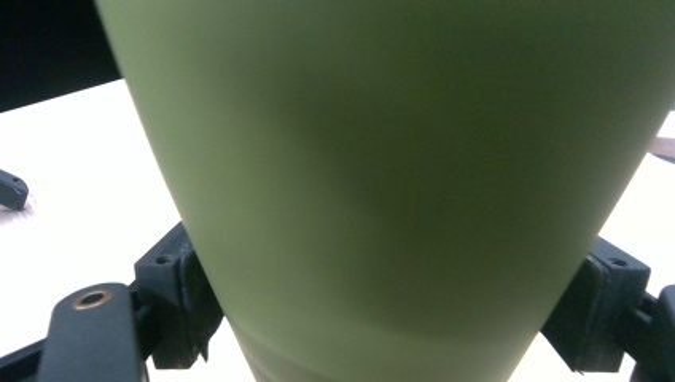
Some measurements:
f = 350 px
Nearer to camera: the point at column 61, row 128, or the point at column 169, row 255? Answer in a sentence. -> The nearer one is the point at column 169, row 255.
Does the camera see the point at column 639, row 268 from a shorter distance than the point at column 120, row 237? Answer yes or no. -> yes
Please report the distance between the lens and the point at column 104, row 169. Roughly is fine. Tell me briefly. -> 0.28 meters from the camera.
